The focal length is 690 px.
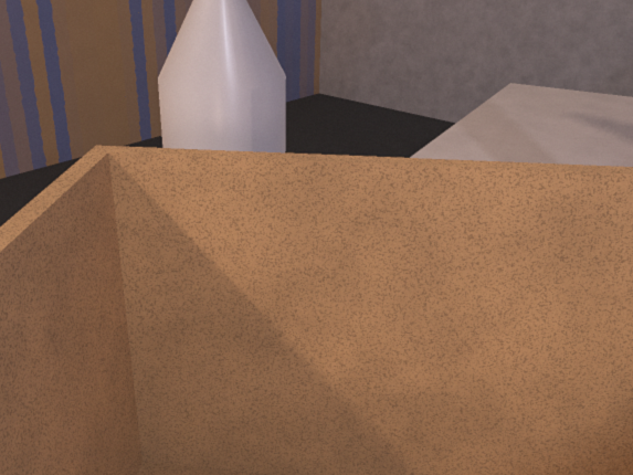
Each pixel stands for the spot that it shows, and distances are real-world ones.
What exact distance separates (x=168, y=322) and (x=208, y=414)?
71 mm

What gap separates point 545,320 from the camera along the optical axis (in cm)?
38.8

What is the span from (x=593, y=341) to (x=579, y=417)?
5.2 centimetres

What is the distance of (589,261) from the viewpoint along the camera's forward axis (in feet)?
1.216

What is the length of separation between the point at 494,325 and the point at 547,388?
0.052 m

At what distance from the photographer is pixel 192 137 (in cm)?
45.3

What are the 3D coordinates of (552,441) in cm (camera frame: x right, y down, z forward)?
(14.0, 12.1, 42.2)

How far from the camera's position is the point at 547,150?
109.2 centimetres

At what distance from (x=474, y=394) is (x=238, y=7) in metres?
0.281

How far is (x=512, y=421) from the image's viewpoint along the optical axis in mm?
418

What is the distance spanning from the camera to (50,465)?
1.020 ft

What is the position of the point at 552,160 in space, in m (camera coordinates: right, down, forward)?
(0.346, -0.113, 1.050)

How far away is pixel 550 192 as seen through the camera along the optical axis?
0.356 meters

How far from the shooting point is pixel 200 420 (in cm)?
43.8

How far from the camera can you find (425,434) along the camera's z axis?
428mm

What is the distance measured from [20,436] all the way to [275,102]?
270 mm

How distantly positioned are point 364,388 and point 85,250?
183mm

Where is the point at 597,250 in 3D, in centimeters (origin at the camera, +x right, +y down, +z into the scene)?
(14.3, 0.7, 36.8)
